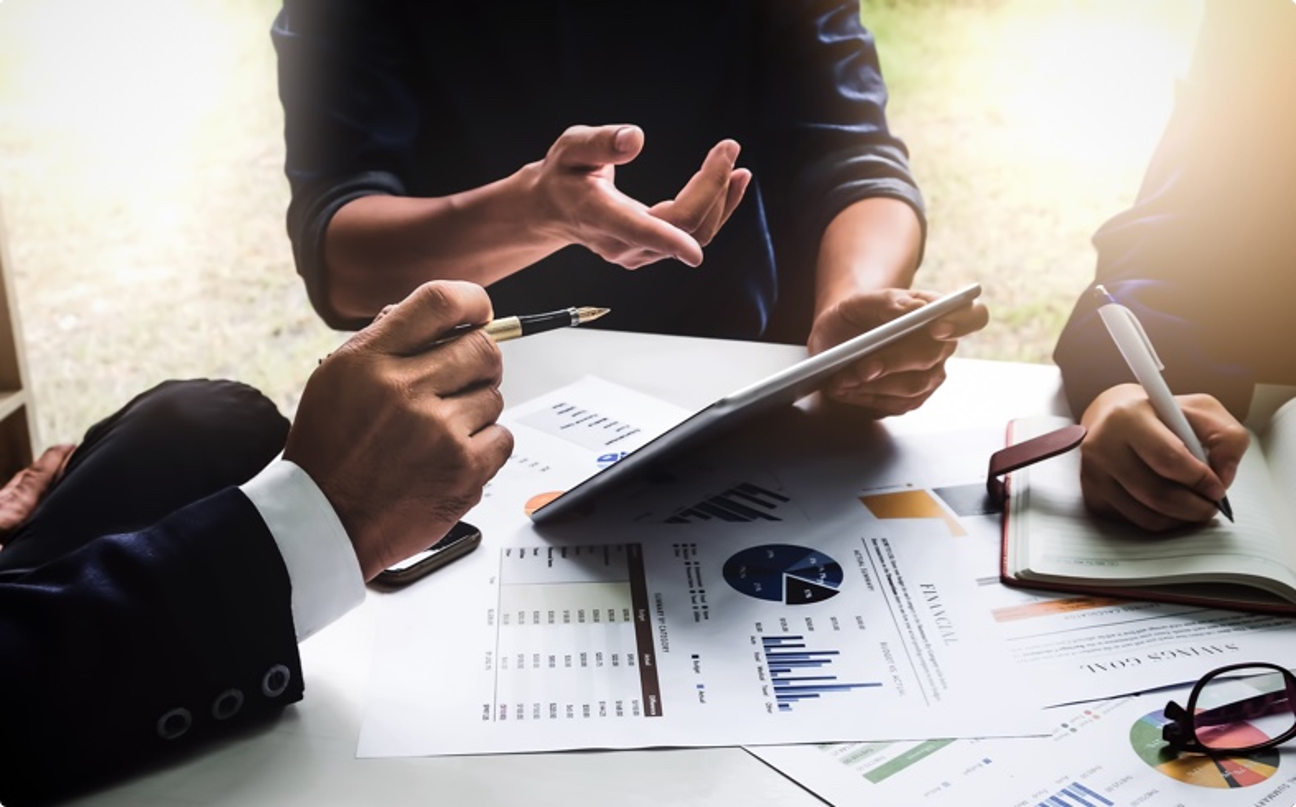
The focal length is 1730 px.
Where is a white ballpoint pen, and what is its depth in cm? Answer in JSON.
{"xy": [1150, 376], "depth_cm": 92.7}
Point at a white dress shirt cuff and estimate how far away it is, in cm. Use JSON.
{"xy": [308, 545], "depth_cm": 77.9}
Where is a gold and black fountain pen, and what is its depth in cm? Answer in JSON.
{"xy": [529, 323], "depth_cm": 87.5}
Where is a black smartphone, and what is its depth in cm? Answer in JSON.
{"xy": [432, 557], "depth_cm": 85.8}
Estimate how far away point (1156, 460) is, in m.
0.896
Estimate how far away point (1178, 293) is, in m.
1.069
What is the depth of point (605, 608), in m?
0.830
